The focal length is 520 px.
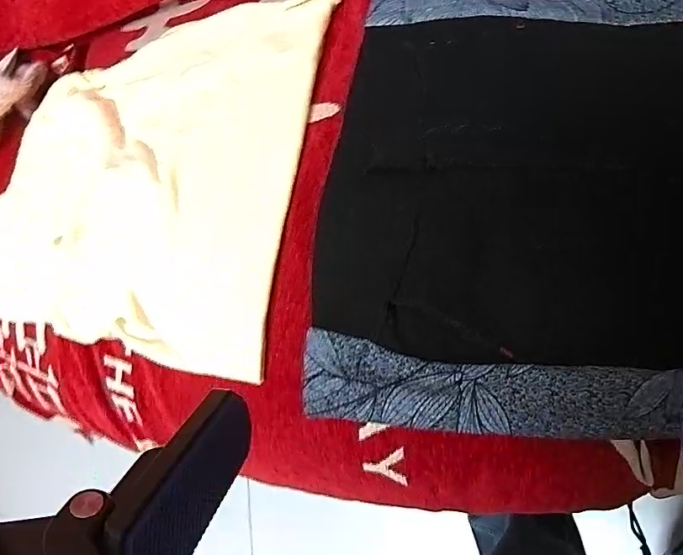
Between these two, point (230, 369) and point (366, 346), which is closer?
point (366, 346)

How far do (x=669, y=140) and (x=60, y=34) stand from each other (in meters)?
0.759

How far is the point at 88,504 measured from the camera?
0.079 meters

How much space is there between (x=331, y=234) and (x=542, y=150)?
0.157 metres

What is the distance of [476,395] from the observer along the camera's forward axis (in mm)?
306

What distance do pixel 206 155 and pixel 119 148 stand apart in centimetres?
13.1

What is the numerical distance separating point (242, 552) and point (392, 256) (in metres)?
0.825

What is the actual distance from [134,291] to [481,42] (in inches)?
14.44

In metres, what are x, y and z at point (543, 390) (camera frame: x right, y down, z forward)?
(0.120, 0.071, 0.294)

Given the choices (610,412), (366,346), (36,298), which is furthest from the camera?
(36,298)

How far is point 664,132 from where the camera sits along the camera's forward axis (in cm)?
30.0

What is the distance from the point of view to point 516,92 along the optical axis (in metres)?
0.348

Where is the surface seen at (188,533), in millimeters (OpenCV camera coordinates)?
(-33, 51, 93)

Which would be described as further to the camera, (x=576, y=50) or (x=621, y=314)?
(x=576, y=50)

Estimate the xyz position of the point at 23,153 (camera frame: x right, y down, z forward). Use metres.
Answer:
(-0.459, -0.157, 0.617)

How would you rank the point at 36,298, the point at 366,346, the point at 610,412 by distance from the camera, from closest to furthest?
1. the point at 610,412
2. the point at 366,346
3. the point at 36,298

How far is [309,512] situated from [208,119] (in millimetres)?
690

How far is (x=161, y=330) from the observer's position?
42.9cm

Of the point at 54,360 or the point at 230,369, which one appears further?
the point at 54,360

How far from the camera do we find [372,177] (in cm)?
36.4

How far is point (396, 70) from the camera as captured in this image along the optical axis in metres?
0.388

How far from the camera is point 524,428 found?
29.3 cm

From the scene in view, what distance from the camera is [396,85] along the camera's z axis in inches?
15.10
